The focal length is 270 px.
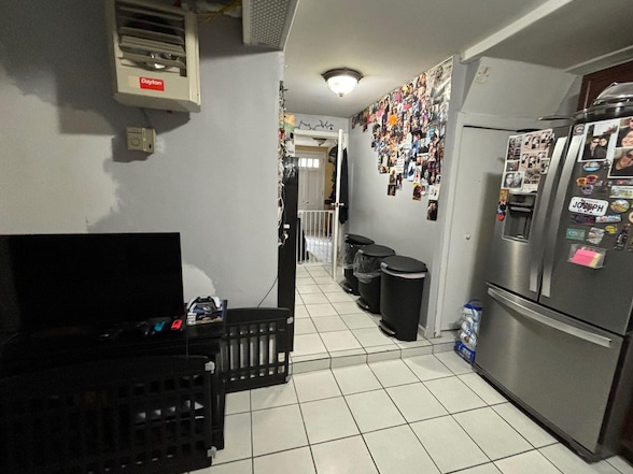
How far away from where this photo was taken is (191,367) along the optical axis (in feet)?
4.29

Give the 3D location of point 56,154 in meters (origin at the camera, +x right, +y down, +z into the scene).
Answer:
(-1.37, -0.44, 1.45)

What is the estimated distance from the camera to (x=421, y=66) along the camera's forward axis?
2.34 meters

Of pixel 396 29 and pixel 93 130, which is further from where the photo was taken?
pixel 396 29

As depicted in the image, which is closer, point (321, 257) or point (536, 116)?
point (536, 116)

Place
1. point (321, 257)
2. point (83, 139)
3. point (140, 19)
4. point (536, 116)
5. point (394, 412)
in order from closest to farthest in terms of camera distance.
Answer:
point (140, 19), point (83, 139), point (394, 412), point (536, 116), point (321, 257)

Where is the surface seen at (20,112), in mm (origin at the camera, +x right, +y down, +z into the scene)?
(-1476, -624, 1374)

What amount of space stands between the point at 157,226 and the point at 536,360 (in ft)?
8.06

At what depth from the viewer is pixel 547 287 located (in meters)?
1.60

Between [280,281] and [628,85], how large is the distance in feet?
7.76

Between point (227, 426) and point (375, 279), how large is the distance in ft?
5.97

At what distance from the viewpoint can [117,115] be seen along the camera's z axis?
4.90 ft

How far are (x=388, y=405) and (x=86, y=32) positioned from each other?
2.73 meters

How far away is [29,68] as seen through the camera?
1.35m

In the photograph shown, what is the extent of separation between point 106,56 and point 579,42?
2817 millimetres

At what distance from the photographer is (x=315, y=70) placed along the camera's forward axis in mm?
2489

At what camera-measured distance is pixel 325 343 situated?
2.35 m

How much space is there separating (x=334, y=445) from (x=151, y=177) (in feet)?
6.00

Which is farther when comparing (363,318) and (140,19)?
(363,318)

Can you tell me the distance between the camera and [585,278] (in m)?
1.44

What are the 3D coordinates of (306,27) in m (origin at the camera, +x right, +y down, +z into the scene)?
(-0.07, -1.37, 1.78)

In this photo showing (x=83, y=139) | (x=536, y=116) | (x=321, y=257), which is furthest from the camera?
(x=321, y=257)

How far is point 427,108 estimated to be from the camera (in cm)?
245
